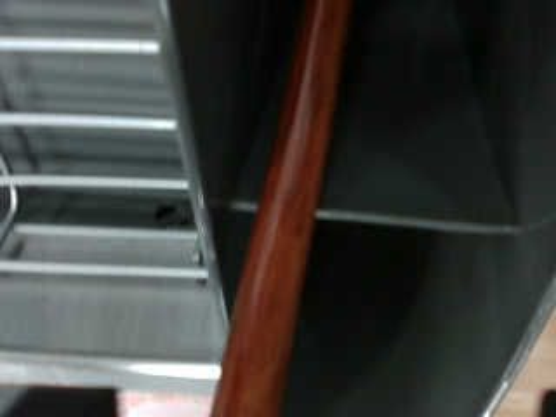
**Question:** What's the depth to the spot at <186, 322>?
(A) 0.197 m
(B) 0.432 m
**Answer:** (A)

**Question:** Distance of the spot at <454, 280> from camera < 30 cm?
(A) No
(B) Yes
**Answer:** (B)

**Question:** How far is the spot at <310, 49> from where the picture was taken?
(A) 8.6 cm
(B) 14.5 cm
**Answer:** (A)

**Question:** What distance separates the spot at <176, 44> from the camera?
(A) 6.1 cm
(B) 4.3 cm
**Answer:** (A)

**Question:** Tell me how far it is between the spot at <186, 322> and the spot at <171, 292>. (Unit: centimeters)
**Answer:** 1.6 cm.

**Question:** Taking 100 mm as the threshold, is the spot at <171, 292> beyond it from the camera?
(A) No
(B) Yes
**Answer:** (B)

